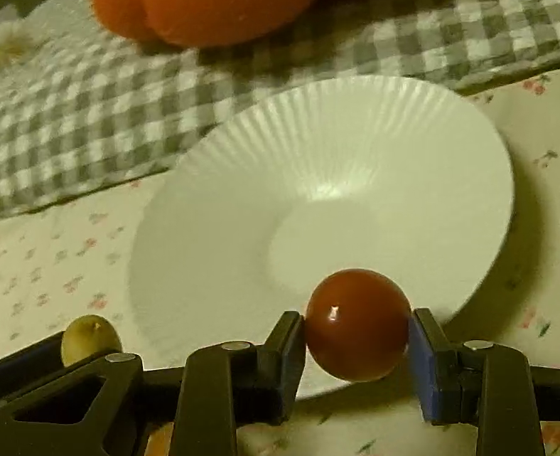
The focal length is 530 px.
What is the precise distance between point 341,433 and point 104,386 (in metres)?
0.160

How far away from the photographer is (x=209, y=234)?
1.024 ft

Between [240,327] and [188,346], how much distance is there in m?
0.028

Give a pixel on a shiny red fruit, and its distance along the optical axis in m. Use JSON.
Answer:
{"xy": [356, 324], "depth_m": 0.138}

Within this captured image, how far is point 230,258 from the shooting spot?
0.994 ft

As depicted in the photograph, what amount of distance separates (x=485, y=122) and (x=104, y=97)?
1.017 feet

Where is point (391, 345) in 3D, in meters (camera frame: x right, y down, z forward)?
(0.029, 0.032, 0.138)

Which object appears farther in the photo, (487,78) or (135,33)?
(135,33)

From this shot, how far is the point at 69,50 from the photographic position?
0.515m

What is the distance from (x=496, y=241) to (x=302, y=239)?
4.86 inches

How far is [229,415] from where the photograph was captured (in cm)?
7.6

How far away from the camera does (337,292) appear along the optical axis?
0.143 meters

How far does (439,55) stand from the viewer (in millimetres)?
320

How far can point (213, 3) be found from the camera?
0.326m

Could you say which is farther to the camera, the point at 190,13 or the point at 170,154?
the point at 170,154

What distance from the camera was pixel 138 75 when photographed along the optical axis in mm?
415

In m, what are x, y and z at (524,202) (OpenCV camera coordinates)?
(0.128, -0.013, 0.260)

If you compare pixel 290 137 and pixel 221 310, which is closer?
pixel 221 310
